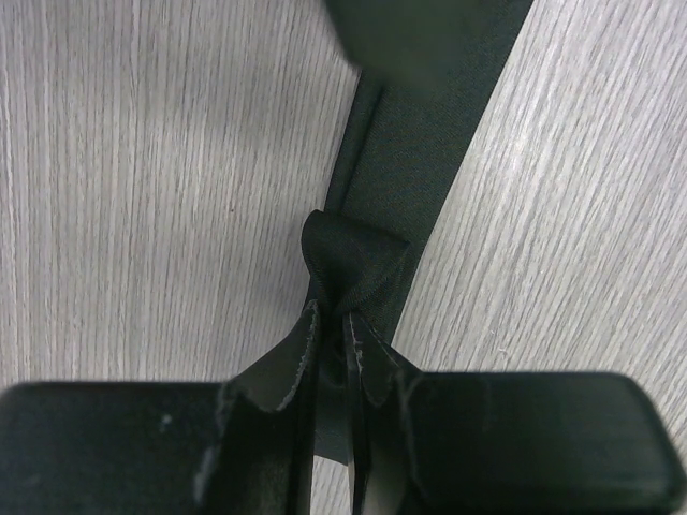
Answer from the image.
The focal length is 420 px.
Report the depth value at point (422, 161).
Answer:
145 mm
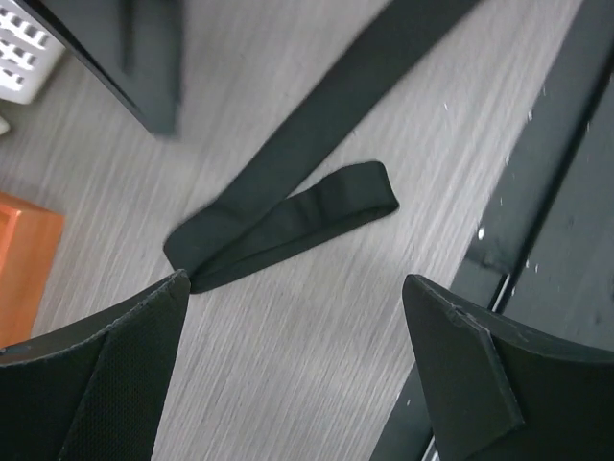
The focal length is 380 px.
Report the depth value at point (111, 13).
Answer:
155 mm
